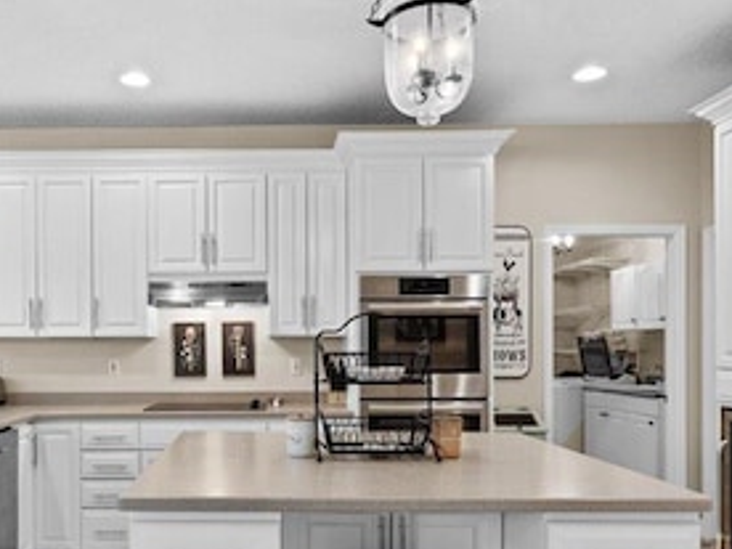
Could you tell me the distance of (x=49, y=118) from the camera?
4547mm

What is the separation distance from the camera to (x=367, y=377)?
86.6 inches

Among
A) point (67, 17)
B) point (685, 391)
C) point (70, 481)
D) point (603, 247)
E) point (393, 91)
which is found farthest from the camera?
point (603, 247)

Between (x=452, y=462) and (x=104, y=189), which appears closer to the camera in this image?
(x=452, y=462)

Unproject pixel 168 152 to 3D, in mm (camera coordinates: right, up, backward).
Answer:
(-1273, 763, -4439)

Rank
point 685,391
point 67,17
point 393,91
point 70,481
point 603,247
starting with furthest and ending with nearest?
point 603,247
point 685,391
point 70,481
point 67,17
point 393,91

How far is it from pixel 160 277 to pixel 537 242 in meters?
2.58

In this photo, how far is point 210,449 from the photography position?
2348 mm

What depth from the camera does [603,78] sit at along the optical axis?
437 cm

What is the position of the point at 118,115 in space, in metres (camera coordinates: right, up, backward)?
(-1.64, 1.03, -4.56)

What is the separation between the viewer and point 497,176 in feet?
17.0

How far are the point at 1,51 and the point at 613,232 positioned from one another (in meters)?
3.97

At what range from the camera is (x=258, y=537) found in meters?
1.68

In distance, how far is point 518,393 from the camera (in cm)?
505

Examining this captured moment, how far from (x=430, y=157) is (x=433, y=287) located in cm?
78

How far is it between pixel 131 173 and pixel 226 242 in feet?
2.49

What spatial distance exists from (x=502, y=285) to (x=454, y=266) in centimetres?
87

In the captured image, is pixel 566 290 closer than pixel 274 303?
No

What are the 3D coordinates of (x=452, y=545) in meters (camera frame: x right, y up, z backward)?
(0.24, -0.78, -2.00)

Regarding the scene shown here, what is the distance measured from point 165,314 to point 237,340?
1.75ft

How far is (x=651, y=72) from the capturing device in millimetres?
4340

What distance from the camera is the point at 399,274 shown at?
4402mm

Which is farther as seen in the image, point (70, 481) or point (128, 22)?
point (70, 481)
